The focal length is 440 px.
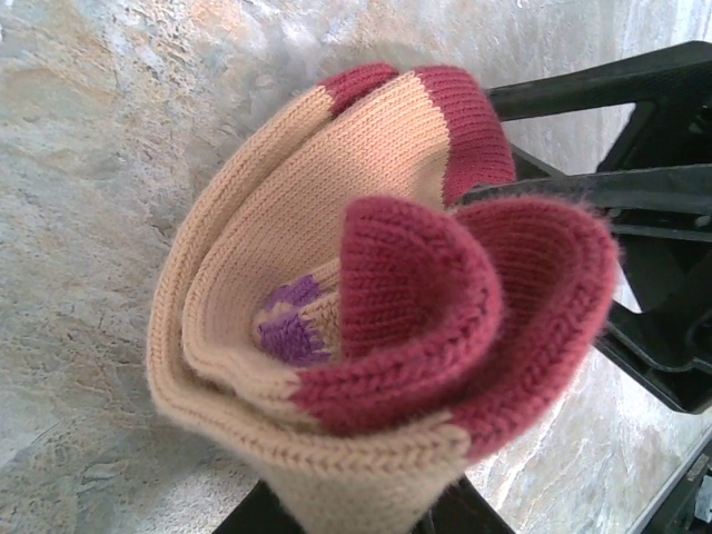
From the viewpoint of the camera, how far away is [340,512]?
0.177ft

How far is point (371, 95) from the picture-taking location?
0.102 metres

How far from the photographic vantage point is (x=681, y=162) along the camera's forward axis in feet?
0.450

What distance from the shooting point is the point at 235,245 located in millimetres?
87

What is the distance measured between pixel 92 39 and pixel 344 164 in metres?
0.054

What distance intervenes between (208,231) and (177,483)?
5.7 cm

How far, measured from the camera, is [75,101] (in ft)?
0.263

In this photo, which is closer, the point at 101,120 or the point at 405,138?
the point at 101,120

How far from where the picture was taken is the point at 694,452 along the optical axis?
1.173 ft

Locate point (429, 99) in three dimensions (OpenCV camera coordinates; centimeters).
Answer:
(1.9, -4.2, 10.7)

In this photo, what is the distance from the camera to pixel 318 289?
94mm

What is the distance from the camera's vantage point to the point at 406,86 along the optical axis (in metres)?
0.104

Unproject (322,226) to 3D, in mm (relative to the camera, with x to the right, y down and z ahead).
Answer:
(-7, -9, 97)

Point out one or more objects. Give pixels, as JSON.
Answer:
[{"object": "coiled sock", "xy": [334, 278]}]

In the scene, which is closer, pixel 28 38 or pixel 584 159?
pixel 28 38

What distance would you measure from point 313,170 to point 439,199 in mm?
41

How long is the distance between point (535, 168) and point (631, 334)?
0.200ft

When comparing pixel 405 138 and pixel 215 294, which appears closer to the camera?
pixel 215 294
